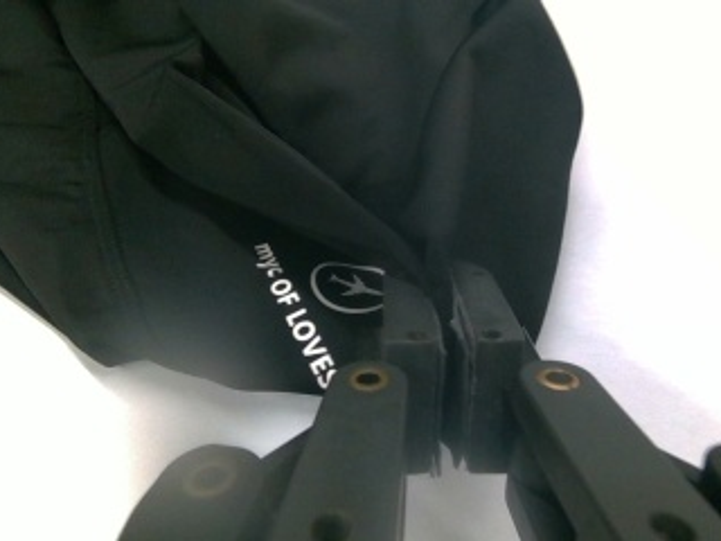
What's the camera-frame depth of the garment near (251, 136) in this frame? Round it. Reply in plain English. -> From the viewpoint of this photo, the garment near (251, 136) is 14 cm away.
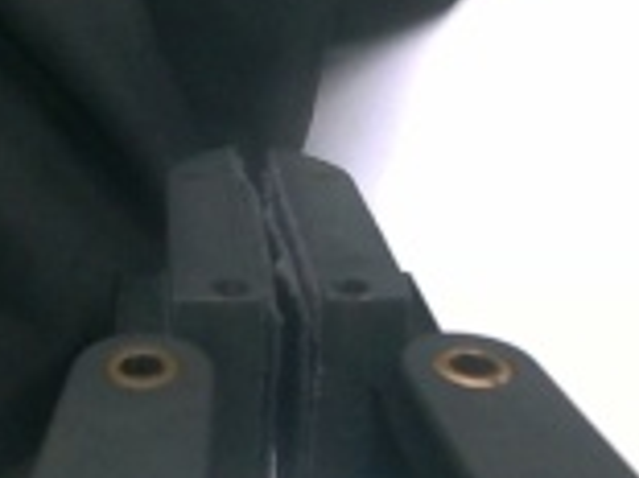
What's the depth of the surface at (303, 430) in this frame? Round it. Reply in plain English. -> From the viewpoint of this photo, the surface at (303, 430) is 8 cm away.
